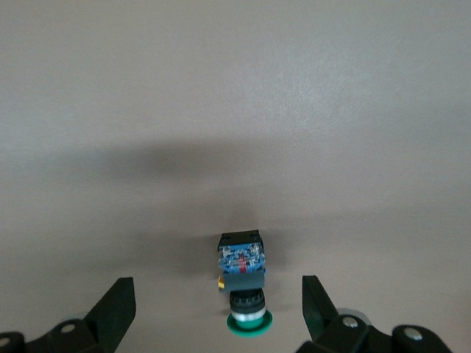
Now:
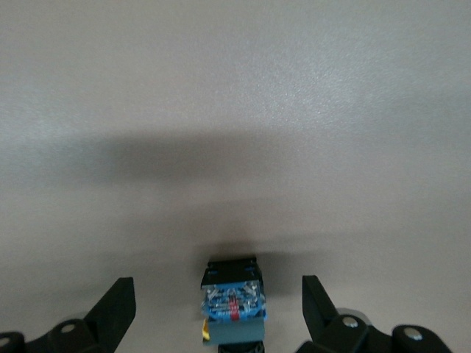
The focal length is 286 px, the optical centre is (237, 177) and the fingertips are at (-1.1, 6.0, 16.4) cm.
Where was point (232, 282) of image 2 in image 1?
[241, 244]
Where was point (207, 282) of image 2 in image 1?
[223, 244]
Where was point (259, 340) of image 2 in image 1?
[260, 288]
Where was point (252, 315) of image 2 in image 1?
[255, 268]
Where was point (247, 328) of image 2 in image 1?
[252, 278]
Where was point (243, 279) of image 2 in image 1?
[249, 242]
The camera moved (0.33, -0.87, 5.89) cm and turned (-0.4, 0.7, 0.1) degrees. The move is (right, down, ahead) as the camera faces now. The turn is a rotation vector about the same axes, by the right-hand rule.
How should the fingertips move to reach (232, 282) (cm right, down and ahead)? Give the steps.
Same point in image 1: (241, 244)
Lens distortion: small
Corrected for the turn = (241, 244) rotated by (0.4, -0.7, -0.1) degrees = (238, 242)
Disparity in y = 242 - 282 = -40 px
Pixels from centre = 242 - 177 = 65 px
Depth = (focal length × move down - pixels from centre × move ahead) / disparity = (286 × (-0.87) - 65 × 5.89) / (-40) = (-248.82 - 382.85) / (-40) = -631.67 / (-40) = 15.8 cm
Right of the camera = (x - centre x) × depth / focal length = (232 - 237) × 15.8 / 286 = -0.3 cm
Down from the camera = (y - centre y) × depth / focal length = (282 - 177) × 15.8 / 286 = 5.8 cm
Offset = (right, down, depth) - fingertips = (-0.3, 5.8, 15.8) - (-1.1, 6.0, 16.4) = (0.8, -0.2, -0.6) cm
Is that point where the fingertips would close? yes
